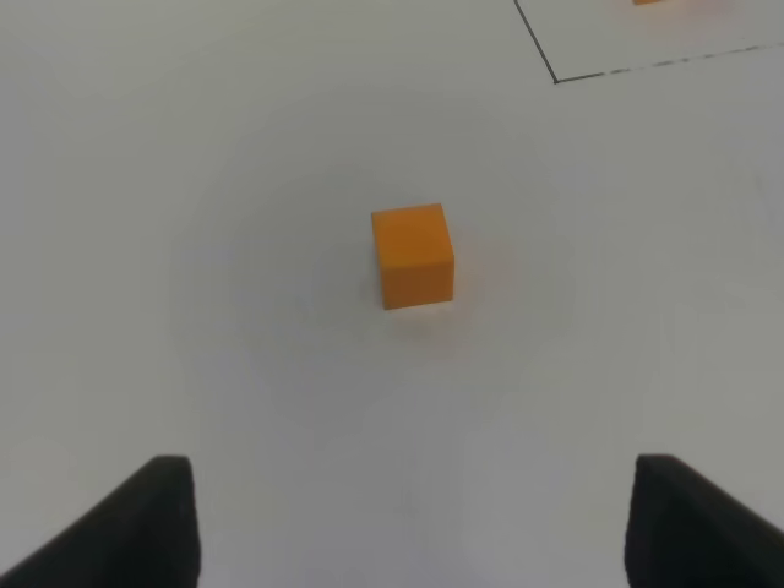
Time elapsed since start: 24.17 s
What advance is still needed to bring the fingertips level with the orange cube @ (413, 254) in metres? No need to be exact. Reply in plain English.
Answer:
The forward distance from the fingertips along the approach axis to the orange cube @ (413, 254) is 0.25 m.
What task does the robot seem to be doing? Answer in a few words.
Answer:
Getting ready to pick up a block
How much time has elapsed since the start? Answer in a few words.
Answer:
24.17 s
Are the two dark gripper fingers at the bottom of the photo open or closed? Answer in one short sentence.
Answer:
The gripper fingers are open.
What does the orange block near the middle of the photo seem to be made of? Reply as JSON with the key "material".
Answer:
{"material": "plastic"}
